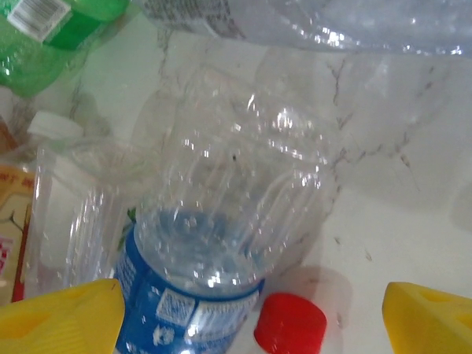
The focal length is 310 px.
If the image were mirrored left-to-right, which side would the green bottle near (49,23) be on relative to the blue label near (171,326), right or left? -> right
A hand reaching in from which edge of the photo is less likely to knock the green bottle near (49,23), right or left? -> right
